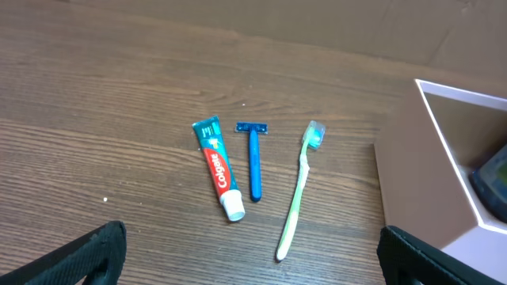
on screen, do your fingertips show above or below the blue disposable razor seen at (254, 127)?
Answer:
below
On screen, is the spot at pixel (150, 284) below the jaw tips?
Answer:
yep
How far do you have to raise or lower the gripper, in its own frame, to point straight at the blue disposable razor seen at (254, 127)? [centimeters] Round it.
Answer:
6 down
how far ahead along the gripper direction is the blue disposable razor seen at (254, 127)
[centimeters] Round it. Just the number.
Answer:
24
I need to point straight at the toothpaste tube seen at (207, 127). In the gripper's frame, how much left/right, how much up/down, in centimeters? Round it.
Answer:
6 left and 5 down
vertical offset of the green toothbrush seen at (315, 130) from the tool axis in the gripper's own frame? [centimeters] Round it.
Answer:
6 down
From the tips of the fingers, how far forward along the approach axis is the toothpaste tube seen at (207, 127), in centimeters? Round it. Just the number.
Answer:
22
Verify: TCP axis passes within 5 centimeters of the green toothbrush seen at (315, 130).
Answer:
nope
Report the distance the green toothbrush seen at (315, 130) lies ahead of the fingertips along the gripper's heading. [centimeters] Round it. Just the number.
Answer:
25
